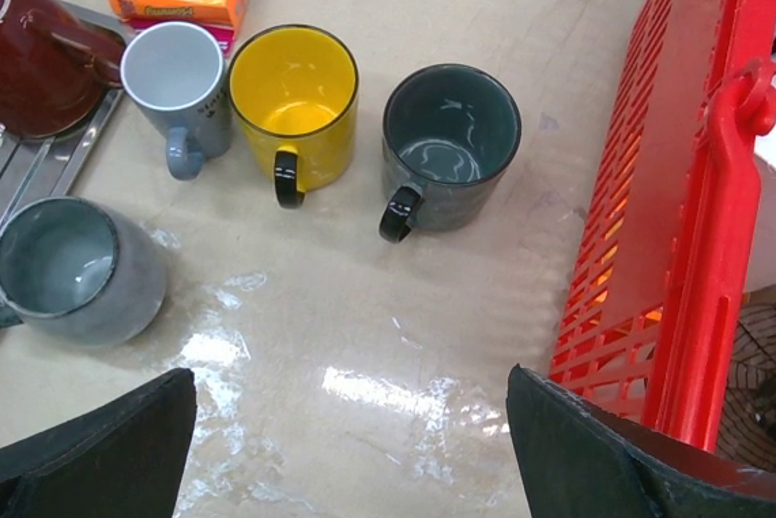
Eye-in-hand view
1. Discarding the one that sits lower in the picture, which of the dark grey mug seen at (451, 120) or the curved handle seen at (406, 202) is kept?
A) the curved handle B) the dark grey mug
B) the dark grey mug
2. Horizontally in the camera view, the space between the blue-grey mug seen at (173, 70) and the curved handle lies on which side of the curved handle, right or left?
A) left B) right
A) left
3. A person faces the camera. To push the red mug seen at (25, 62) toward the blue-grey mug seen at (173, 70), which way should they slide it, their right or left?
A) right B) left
B) left
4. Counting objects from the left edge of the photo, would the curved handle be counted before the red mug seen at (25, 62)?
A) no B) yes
A) no
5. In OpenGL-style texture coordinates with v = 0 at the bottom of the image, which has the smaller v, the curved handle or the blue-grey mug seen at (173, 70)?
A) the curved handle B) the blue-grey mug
A) the curved handle
